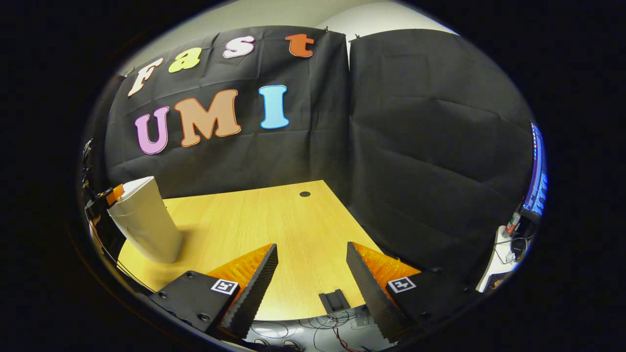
depth from camera for the surface at column 248, row 168
Report lengths in millimetres. A rough figure will do. Answer in JSON.
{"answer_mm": 888}

Is the surface at column 253, row 203 at a shallower depth than the surface at column 285, row 156? Answer in JSON.
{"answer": true}

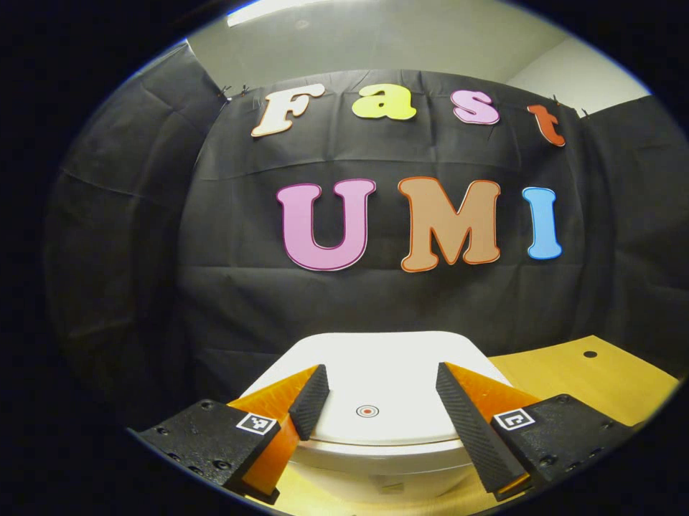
depth from camera for the surface at column 491, row 322
Report lengths in millimetres. A rough figure will do. Answer in JSON.
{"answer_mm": 586}

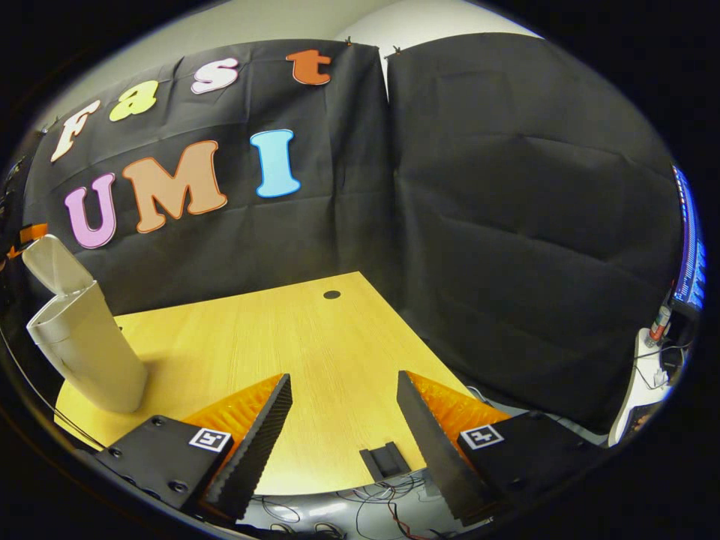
depth from camera for the surface at column 181, row 190
Report lengths in millimetres. A rough figure will do. Answer in JSON.
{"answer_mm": 660}

